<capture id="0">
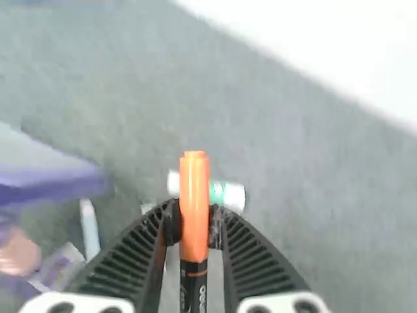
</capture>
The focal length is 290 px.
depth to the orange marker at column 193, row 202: 12.0 centimeters
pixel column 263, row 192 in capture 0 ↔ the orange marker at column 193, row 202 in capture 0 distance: 23.2 centimeters
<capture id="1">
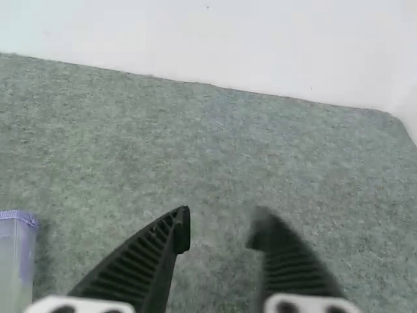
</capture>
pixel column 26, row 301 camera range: 23.6 centimeters
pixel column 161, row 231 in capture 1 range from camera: 11.0 centimeters
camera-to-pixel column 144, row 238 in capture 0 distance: 10.4 centimeters
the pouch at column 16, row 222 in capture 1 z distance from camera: 28.0 centimeters
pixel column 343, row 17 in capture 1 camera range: 48.8 centimeters
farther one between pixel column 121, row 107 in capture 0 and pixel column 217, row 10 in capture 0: pixel column 217, row 10 in capture 0
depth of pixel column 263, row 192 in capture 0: 34.1 centimeters
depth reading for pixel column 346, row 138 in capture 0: 40.4 centimeters
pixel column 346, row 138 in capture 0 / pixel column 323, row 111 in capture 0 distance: 5.0 centimeters
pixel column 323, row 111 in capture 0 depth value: 42.2 centimeters
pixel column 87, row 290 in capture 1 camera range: 7.9 centimeters
